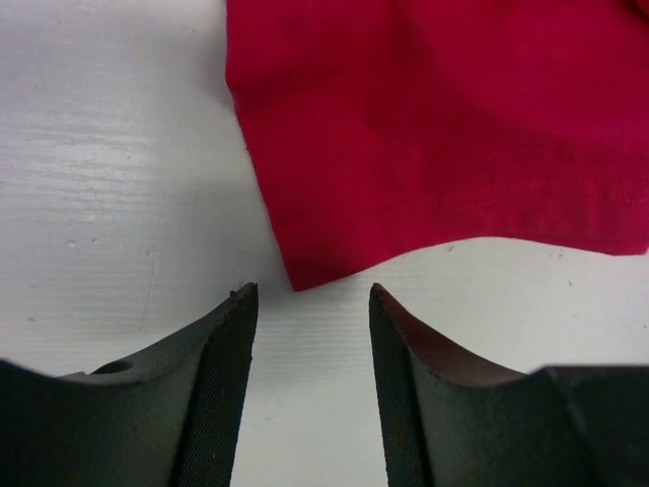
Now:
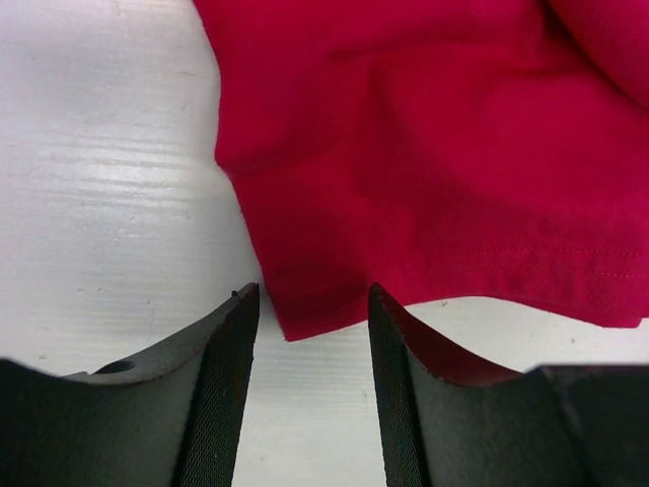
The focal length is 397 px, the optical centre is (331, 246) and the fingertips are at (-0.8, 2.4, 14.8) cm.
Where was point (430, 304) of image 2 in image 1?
[438, 248]
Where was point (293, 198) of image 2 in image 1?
[302, 132]
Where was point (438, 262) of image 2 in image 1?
[449, 200]
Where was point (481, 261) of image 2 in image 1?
[493, 196]
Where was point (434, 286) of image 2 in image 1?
[444, 227]
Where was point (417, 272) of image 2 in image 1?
[427, 212]
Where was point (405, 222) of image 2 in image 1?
[415, 160]
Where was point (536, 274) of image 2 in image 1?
[548, 206]
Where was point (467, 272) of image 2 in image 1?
[479, 209]
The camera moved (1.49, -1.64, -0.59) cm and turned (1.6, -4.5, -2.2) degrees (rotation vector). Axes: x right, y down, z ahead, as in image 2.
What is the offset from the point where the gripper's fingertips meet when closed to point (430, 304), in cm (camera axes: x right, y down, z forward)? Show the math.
Match in image 1: (438, 248)
Lens distortion: small
With the camera's turn undone = (438, 248) rotated by (-1.6, 4.5, 2.2) degrees = (472, 264)
Disparity in x = 472 - 430 = 42 px
Pixels from centre = 472 - 331 = 141 px
Depth = (focal length × move right - pixels from centre × move ahead) / disparity = (397 × 1.49 - 141 × (-0.59)) / 42 = (591.53 - (-83.19)) / 42 = 674.72 / 42 = 16.1 cm
Right of the camera = (x - centre x) × depth / focal length = (430 - 331) × 16.1 / 397 = 4.0 cm
Down from the camera = (y - centre y) × depth / focal length = (304 - 246) × 16.1 / 397 = 2.4 cm
Offset = (right, down, depth) - fingertips = (4.0, 2.4, 16.1) - (-0.8, 2.4, 14.8) = (4.8, 0.0, 1.3) cm
If I closed now, would that point be between the fingertips? maybe
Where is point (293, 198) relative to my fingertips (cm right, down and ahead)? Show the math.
Match in image 1: (302, 132)
Lens distortion: small
With the camera's turn undone = (302, 132) rotated by (-1.6, 4.5, 2.2) degrees = (337, 144)
Disparity in y = 144 - 198 = -54 px
Pixels from centre = 144 - 246 = -102 px
Depth = (focal length × move down - pixels from centre × move ahead) / disparity = (397 × (-1.64) - (-102) × (-0.59)) / (-54) = (-651.08 - 60.18) / (-54) = -711.26 / (-54) = 13.2 cm
Right of the camera = (x - centre x) × depth / focal length = (293 - 331) × 13.2 / 397 = -1.3 cm
Down from the camera = (y - centre y) × depth / focal length = (198 - 246) × 13.2 / 397 = -1.6 cm
Offset = (right, down, depth) - fingertips = (-1.3, -1.6, 13.2) - (-0.8, 2.4, 14.8) = (-0.5, -4.0, -1.6) cm
If I closed now, would that point be between the fingertips? no
